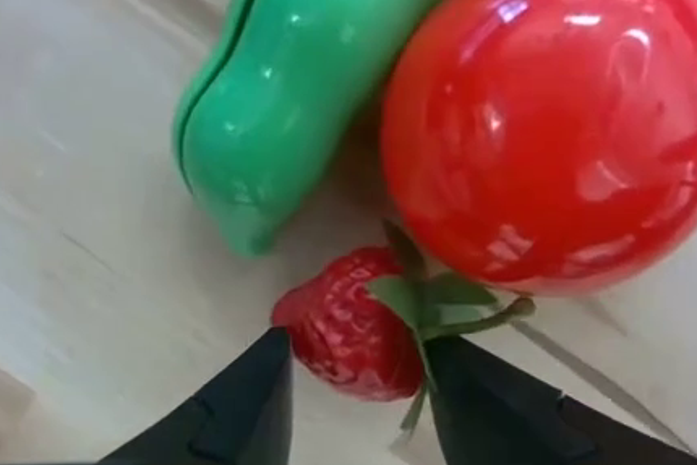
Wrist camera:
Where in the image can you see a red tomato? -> (x=553, y=125)
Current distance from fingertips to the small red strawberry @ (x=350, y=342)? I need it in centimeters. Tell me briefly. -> Around 0.7 cm, I'd say.
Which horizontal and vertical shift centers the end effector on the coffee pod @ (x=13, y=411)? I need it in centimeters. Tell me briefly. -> This photo doesn't show any coffee pod.
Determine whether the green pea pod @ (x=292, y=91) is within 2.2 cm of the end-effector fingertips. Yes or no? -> no
